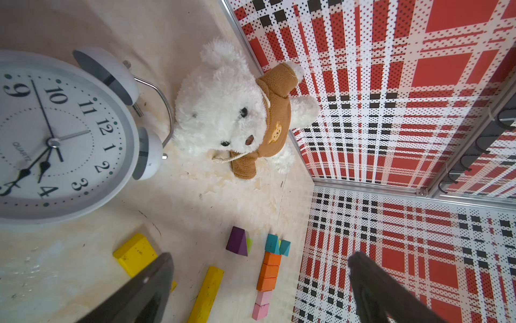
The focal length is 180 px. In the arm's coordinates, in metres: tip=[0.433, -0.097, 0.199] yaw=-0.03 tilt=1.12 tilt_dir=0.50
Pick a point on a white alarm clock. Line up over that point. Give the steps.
White alarm clock: pixel (68, 132)
Going straight down, the gripper lands at: (106, 213)
Error right in the picture: about -0.038 m
Error up in the picture: about 0.069 m
Picture right, in the arm's axes = (cos(yaw), sin(yaw)) = (cos(-0.03), sin(-0.03)) = (1.000, -0.030)
Picture up, in the arm's axes = (-sin(yaw), cos(yaw)) = (0.030, 1.000)
Move = error right * picture right + error up * picture up = -0.038 * (1.000, -0.030) + 0.069 * (0.030, 1.000) = (-0.036, 0.070) m
Goal = tip + move = (0.433, -0.097) + (-0.036, 0.070) = (0.397, -0.027) m
Length of the move = sqrt((-0.036)^2 + 0.070^2) = 0.079 m
Lined up to begin with (within 0.02 m)? 0.079 >= 0.02, so no
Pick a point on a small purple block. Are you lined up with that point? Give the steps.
Small purple block: pixel (237, 242)
Going straight down, the gripper lands at: (106, 213)
Error right in the picture: about 0.195 m
Error up in the picture: about -0.095 m
Picture right, in the arm's axes = (cos(yaw), sin(yaw)) = (cos(-0.03), sin(-0.03)) = (1.000, -0.030)
Picture up, in the arm's axes = (-sin(yaw), cos(yaw)) = (0.030, 1.000)
Move = error right * picture right + error up * picture up = 0.195 * (1.000, -0.030) + (-0.095) * (0.030, 1.000) = (0.192, -0.101) m
Goal = tip + move = (0.433, -0.097) + (0.192, -0.101) = (0.625, -0.198) m
Length of the move = sqrt(0.192^2 + (-0.101)^2) = 0.217 m
Lined up (within 0.02 m)? 0.217 >= 0.02, so no
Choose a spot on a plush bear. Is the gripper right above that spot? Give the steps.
Plush bear: pixel (237, 113)
Going straight down, the gripper lands at: (106, 213)
Error right in the picture: about 0.095 m
Error up in the picture: about 0.103 m
Picture right, in the arm's axes = (cos(yaw), sin(yaw)) = (cos(-0.03), sin(-0.03)) = (1.000, -0.030)
Picture up, in the arm's axes = (-sin(yaw), cos(yaw)) = (0.030, 1.000)
Move = error right * picture right + error up * picture up = 0.095 * (1.000, -0.030) + 0.103 * (0.030, 1.000) = (0.098, 0.100) m
Goal = tip + move = (0.433, -0.097) + (0.098, 0.100) = (0.531, 0.003) m
Length of the move = sqrt(0.098^2 + 0.100^2) = 0.140 m
Lined up (within 0.02 m)? 0.140 >= 0.02, so no
